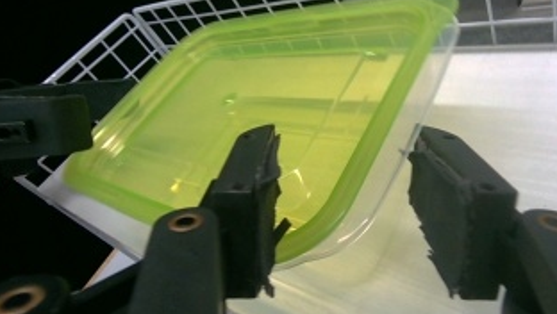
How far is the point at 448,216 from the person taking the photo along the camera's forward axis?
7.9cm

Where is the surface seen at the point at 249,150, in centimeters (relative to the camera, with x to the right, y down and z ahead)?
(-0.7, -0.2, 9.8)

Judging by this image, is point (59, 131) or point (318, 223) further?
point (59, 131)

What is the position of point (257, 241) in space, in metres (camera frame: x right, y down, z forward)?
(-0.004, 0.017, 0.081)

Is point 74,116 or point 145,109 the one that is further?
point 145,109

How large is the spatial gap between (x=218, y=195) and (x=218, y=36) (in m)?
0.30

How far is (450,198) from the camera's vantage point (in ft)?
0.26

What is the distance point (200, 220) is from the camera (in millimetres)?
74

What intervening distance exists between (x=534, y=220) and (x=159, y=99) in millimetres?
320

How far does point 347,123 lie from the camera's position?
0.22m

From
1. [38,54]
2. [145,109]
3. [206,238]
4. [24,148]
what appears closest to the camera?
[206,238]

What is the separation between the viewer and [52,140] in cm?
21.3

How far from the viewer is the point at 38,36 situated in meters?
1.00

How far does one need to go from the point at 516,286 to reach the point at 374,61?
0.19 metres

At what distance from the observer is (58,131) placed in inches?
8.34

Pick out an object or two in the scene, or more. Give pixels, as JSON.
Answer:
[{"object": "container", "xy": [291, 100]}]

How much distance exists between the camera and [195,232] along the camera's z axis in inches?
2.74

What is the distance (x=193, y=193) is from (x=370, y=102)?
0.400 feet
